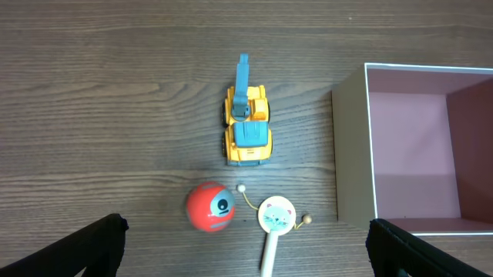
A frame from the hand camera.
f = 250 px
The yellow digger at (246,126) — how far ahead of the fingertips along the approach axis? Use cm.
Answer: Roughly 19.0 centimeters.
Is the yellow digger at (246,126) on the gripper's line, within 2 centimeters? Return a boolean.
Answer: False
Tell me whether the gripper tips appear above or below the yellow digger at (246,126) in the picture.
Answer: Below.
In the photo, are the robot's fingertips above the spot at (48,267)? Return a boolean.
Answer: True.
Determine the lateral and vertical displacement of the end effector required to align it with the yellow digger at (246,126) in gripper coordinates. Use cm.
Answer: 0.1 centimeters to the left / 4.0 centimeters down.
